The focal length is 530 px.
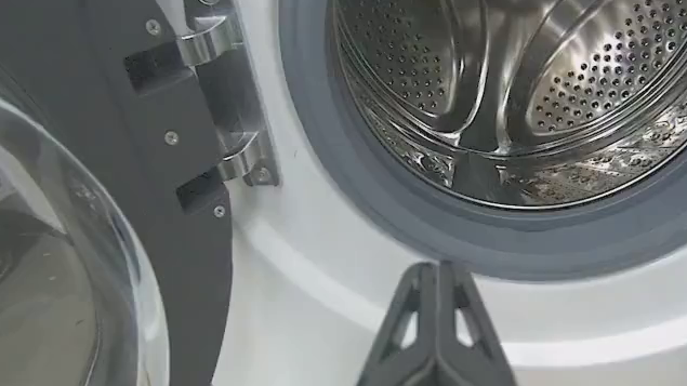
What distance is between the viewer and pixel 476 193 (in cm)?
47.2

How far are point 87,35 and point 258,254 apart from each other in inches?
7.73

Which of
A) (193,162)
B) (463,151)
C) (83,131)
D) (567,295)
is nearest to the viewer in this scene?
(83,131)

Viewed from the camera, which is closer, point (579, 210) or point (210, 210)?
point (210, 210)

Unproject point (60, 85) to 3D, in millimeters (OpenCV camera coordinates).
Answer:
(-125, -47, 271)

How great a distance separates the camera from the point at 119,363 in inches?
11.14

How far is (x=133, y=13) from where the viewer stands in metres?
0.29

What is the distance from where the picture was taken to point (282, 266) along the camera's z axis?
1.404 ft

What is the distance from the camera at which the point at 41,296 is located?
0.29 m

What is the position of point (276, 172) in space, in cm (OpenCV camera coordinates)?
(-4.7, -1.3, 39.8)

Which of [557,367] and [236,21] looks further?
[557,367]

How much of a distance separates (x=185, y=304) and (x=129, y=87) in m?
0.13

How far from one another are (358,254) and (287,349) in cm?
11.8

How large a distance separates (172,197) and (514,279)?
0.25 meters

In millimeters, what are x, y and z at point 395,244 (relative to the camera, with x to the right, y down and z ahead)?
(39, 41, 415)

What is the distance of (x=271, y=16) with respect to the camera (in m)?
0.35

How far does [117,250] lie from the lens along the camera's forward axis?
23.7 cm

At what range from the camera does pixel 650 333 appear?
0.39 m

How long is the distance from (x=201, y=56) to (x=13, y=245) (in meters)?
0.14

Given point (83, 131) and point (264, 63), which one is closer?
point (83, 131)

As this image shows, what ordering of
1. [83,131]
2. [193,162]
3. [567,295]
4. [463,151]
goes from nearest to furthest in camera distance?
[83,131], [193,162], [567,295], [463,151]

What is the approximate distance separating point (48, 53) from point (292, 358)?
0.31 m

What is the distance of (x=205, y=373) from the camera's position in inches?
14.50
